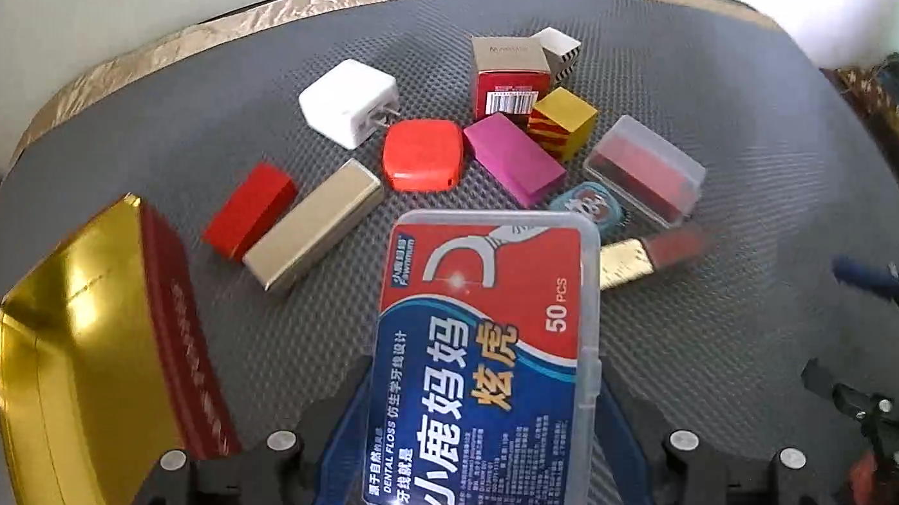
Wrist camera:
If you listed the objects in the order a Hebrew reader scans a line, which comes last, the white charger seen at (351, 111) or the grey worktop seen at (715, 327)?
A. the grey worktop
B. the white charger
Answer: B.
In a horizontally mirrored copy of this shot, the grey worktop seen at (715, 327) sits on which side of the gold bar seen at (315, 227), right or left?
A. right
B. left
Answer: B.
If the white charger seen at (351, 111) and the gold-and-red tube seen at (650, 256) got mixed up and traded places, where would the gold-and-red tube seen at (650, 256) sit relative to the white charger seen at (351, 111) afterward, right or left?
A. left
B. right
Answer: A.
To hide the gold-and-red tube seen at (650, 256), which half of the photo should you cover, the right or left?
A. left
B. right
Answer: B.
